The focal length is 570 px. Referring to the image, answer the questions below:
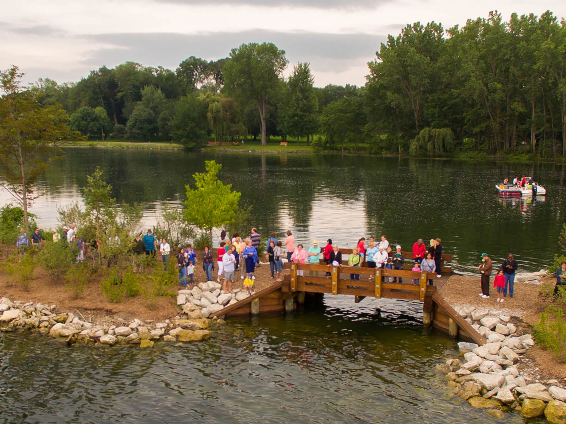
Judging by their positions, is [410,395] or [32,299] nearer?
[410,395]

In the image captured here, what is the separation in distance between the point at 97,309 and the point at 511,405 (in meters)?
12.0

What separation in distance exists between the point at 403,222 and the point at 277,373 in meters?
21.5

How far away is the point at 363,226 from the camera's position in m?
32.9

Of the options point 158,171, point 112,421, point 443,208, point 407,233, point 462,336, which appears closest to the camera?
point 112,421

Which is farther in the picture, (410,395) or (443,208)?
(443,208)

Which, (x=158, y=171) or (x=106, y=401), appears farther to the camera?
(x=158, y=171)

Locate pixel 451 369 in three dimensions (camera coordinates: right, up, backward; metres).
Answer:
(4.09, -3.84, -13.65)

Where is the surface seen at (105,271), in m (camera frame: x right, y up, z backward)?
(-5.76, -1.96, -19.28)

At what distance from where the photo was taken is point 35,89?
2486 cm

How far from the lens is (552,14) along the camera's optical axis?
73129mm

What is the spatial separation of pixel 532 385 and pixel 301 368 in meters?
5.45

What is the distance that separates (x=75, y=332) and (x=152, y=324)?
203cm

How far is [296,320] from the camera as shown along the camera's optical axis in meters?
17.9

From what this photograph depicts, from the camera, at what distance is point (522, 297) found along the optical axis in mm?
16688

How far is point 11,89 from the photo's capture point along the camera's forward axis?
24.1 m

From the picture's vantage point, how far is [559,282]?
15454 millimetres

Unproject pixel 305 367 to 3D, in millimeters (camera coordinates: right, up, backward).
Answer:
(592, -3917, -14403)

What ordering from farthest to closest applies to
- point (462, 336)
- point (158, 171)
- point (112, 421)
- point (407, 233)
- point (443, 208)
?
1. point (158, 171)
2. point (443, 208)
3. point (407, 233)
4. point (462, 336)
5. point (112, 421)

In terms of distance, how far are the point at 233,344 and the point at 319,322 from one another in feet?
10.2

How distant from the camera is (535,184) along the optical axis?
44.4 meters

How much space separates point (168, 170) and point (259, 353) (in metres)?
56.0

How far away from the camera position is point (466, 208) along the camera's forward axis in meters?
38.7
